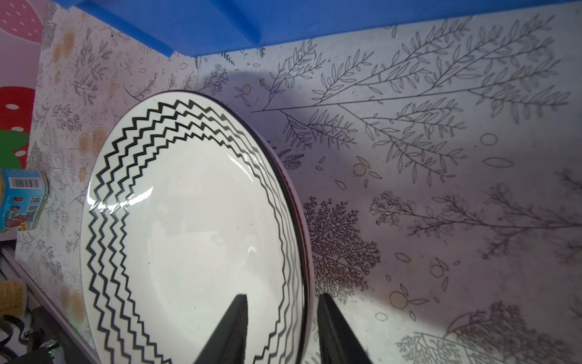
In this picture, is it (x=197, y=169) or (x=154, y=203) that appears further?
(x=154, y=203)

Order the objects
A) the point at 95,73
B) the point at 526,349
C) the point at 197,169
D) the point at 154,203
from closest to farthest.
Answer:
the point at 526,349, the point at 197,169, the point at 154,203, the point at 95,73

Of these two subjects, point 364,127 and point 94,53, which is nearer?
point 364,127

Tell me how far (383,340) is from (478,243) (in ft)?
0.232

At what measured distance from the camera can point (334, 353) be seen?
0.222ft

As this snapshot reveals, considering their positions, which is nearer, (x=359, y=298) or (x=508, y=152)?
(x=508, y=152)

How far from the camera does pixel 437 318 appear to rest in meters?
0.118

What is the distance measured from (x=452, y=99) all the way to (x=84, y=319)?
0.435 meters

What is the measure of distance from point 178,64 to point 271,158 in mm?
178

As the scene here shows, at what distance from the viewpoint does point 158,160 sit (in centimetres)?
17.8

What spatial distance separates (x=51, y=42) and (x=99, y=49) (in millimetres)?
167

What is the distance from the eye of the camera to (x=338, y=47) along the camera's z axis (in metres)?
0.146

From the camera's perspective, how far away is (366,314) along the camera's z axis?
0.435ft

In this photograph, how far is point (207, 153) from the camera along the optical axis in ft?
0.524

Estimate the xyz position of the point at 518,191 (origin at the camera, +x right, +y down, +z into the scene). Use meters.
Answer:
(0.107, 0.004, 0.108)

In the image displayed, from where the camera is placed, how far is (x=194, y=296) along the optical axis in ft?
0.560

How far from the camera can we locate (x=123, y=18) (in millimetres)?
149

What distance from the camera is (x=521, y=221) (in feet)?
0.350

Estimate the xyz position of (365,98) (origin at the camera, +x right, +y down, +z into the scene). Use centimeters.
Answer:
(4.6, -4.9, 13.8)

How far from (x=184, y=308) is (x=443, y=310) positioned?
6.98 inches

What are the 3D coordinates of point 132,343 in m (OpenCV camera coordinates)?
(-0.127, 0.121, 0.170)

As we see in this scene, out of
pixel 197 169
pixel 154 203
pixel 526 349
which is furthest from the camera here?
pixel 154 203

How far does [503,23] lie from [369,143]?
80 mm
